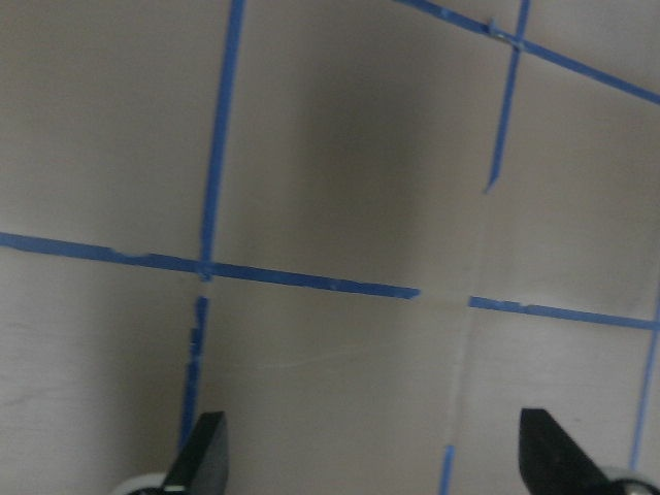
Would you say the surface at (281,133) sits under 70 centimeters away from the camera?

Yes

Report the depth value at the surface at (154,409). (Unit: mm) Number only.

374

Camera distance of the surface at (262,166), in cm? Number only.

37.8

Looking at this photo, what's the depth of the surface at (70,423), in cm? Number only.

36.2

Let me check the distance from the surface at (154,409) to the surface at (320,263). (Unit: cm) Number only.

17.4

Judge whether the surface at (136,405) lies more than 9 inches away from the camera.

Yes

